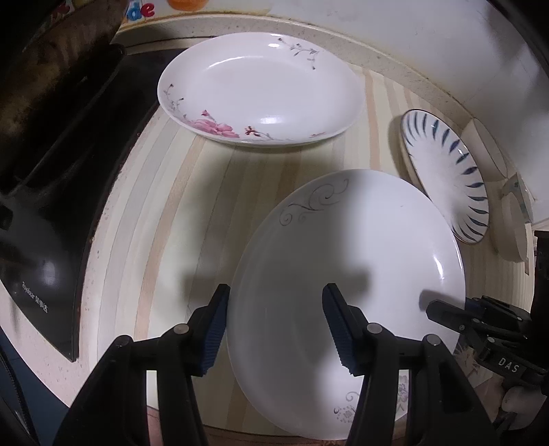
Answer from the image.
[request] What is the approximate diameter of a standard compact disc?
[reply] Approximately 12 centimetres
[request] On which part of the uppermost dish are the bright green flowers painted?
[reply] The flowers are pink, not green; they are near its lower left edge.
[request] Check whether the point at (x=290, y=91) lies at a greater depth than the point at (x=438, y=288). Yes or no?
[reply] yes
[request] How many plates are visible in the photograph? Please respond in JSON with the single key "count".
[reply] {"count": 3}
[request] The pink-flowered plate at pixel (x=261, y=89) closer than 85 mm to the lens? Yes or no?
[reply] no
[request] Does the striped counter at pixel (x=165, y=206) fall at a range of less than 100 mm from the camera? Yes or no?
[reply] no
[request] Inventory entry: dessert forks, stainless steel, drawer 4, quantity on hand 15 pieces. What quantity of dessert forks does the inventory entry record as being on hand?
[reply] 15 pieces
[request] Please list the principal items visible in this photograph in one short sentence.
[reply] The photograph shows white plates, pale cups, a black appliance, a striped surface and black gripper fingers.
